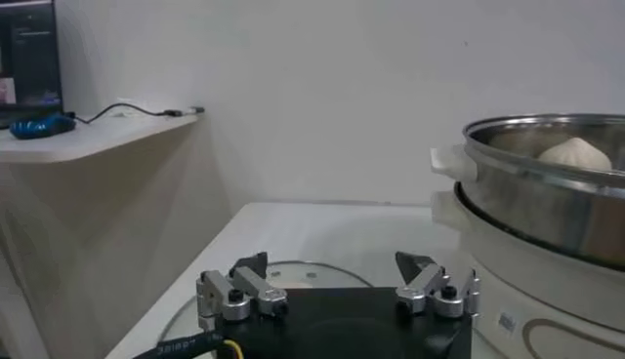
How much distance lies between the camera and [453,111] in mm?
622

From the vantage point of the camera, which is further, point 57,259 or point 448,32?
point 57,259

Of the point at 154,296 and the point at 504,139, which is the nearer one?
the point at 504,139

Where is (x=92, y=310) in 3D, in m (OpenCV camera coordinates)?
(-0.677, 0.388, 0.962)

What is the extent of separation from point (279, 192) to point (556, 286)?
21.93 inches

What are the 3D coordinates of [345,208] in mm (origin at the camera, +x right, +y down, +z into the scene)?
(64, 56, 699)

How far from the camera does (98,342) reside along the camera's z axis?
1.008m

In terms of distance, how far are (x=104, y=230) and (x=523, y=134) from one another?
966 mm

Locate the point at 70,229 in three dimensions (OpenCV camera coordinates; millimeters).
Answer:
(-667, 129, 865)

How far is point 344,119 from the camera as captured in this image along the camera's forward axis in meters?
0.664

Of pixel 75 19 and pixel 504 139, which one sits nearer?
pixel 504 139

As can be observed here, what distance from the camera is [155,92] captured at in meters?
0.713

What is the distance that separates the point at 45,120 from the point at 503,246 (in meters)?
0.645

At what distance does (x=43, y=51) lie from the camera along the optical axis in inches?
27.08

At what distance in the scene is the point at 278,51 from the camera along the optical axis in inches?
25.29

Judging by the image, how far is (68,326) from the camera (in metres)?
1.003

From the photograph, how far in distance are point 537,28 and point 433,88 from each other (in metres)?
0.193

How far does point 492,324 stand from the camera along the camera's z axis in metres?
0.327

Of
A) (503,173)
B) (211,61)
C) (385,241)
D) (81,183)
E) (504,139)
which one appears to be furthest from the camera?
(81,183)

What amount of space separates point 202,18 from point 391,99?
0.417 m

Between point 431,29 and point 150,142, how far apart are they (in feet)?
2.122

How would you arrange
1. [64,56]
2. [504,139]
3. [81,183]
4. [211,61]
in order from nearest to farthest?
1. [504,139]
2. [211,61]
3. [64,56]
4. [81,183]

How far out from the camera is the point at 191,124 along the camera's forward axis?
2.364 ft
